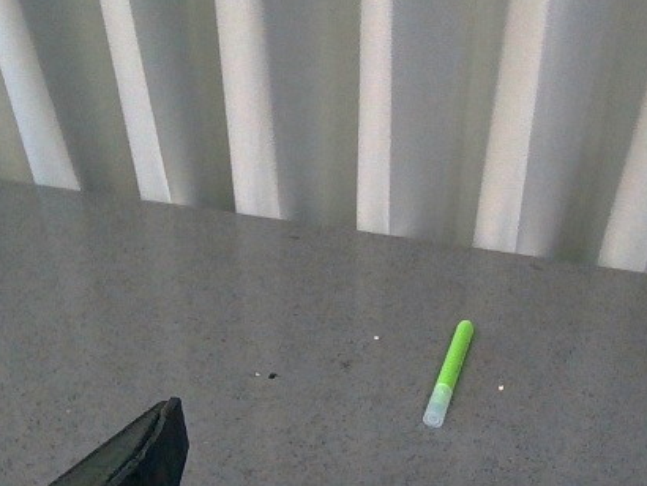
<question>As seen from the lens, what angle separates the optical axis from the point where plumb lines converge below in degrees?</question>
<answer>Approx. 63 deg</answer>
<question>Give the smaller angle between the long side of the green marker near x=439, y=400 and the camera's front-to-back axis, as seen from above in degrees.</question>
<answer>Approx. 23 deg</answer>
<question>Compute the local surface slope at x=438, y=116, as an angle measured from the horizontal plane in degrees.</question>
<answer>Approx. 88 deg</answer>
